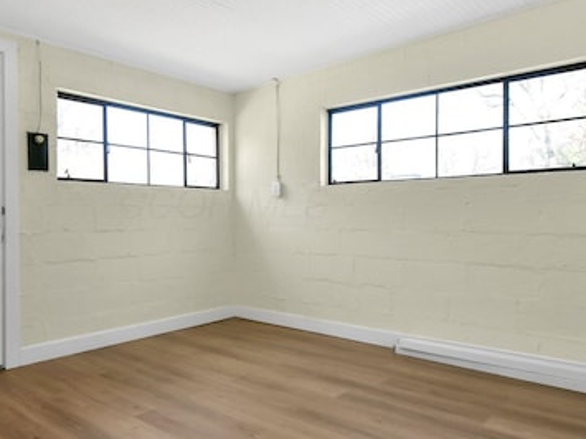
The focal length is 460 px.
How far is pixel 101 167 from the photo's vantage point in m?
3.84

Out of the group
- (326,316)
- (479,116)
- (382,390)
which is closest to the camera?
(382,390)

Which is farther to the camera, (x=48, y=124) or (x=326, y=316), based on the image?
(x=326, y=316)

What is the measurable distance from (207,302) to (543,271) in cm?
297

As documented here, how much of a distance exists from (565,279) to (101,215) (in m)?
3.46

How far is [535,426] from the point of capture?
2664 mm

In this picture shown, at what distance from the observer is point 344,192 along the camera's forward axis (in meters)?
4.35

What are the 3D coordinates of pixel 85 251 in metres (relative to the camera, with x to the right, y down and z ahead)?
(-1.75, 0.27, 3.66)

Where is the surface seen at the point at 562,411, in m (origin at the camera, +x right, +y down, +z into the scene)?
(1.46, 1.06, 2.89)

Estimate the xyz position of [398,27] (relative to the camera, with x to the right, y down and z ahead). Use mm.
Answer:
(766, -1462, 3604)

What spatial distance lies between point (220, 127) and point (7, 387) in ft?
10.7

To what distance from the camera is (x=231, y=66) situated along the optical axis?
4242 mm

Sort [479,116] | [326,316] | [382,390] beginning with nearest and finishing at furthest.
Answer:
[382,390] < [479,116] < [326,316]

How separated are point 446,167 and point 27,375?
3.51 meters

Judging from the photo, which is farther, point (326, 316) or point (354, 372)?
point (326, 316)

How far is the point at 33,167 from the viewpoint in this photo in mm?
3259

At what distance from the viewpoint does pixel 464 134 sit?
3.81 meters

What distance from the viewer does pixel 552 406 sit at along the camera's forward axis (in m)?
2.96

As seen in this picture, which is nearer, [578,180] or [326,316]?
[578,180]

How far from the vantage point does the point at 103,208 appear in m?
3.79

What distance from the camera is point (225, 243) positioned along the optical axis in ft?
16.5

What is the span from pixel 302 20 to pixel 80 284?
8.88 ft

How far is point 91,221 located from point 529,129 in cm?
342
